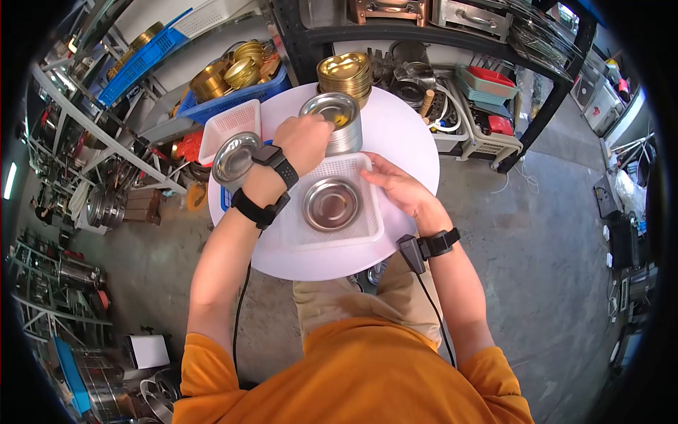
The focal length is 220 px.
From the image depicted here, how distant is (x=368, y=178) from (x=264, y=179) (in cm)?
17.7

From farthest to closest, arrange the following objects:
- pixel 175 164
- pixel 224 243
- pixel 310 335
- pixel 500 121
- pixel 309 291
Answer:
pixel 175 164 → pixel 500 121 → pixel 309 291 → pixel 310 335 → pixel 224 243

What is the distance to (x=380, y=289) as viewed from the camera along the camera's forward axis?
0.615 meters

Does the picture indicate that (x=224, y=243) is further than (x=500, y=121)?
No

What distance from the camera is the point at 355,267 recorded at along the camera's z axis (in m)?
0.392

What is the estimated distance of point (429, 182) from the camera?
426 millimetres

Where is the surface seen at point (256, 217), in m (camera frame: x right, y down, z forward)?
(-0.101, 0.007, 0.272)

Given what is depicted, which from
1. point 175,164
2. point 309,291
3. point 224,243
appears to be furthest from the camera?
point 175,164

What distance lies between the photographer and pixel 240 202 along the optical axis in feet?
0.868

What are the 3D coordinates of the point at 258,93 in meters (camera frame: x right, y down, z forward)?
(-0.288, -0.455, 0.707)

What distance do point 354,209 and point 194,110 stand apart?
81.1 centimetres

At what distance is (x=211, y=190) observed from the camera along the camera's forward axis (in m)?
0.503

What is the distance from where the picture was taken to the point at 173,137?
0.970 m

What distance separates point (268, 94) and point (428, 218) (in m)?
0.732

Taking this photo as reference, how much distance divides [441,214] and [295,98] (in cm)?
53.8

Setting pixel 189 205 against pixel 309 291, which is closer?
pixel 309 291

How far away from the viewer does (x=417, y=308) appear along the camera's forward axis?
0.457 metres

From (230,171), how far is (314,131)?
0.689 feet

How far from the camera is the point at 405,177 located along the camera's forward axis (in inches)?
13.30

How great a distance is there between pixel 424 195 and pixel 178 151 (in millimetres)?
1510

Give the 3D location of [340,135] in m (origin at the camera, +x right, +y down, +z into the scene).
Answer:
(0.014, -0.147, 0.398)

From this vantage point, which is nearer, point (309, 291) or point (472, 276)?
point (472, 276)

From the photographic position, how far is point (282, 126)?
0.979 ft
